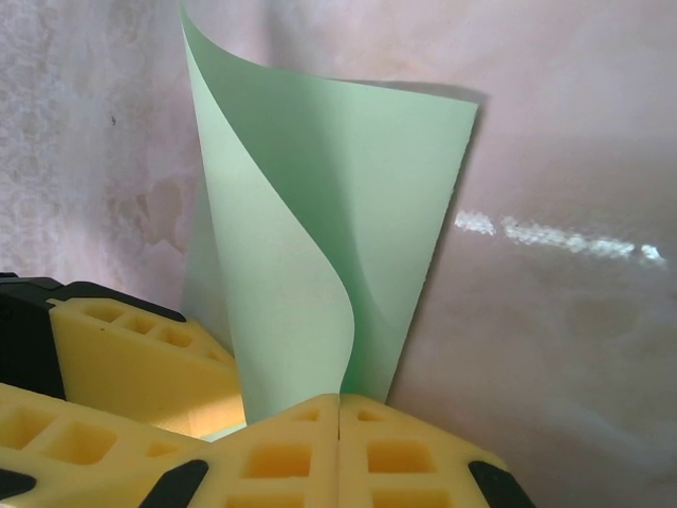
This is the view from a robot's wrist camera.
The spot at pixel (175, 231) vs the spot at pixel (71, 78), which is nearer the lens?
The spot at pixel (175, 231).
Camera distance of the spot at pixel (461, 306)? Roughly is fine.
Approximately 8 centimeters.
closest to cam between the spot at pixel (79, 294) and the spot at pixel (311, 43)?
The spot at pixel (311, 43).
